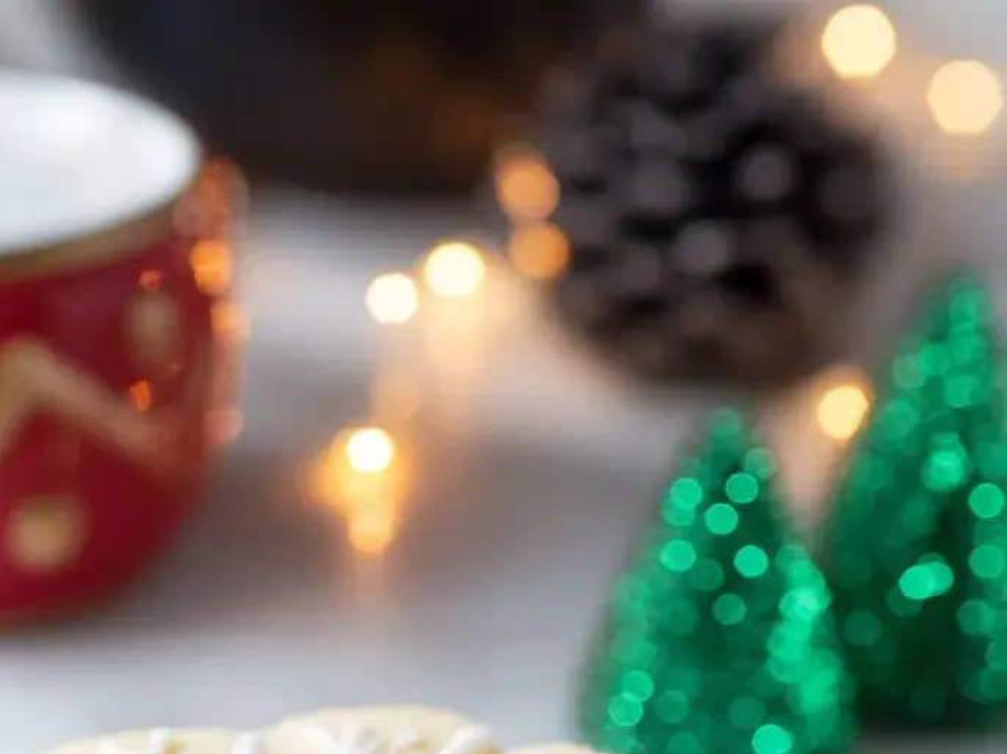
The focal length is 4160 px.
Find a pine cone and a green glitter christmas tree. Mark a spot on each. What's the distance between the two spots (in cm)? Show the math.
Pine cone: pixel (711, 208), depth ≈ 62.2 cm
Green glitter christmas tree: pixel (721, 633), depth ≈ 51.8 cm
Difference across the image ≈ 7.1 cm
Depth difference = 62.2 − 51.8 = 10.4 cm
Distance = √(difference across the image² + depth difference²) = √(7.1² + 10.4²) = 12.6 cm
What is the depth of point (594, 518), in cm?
60.1
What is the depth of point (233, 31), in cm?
63.9
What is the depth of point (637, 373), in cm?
63.5
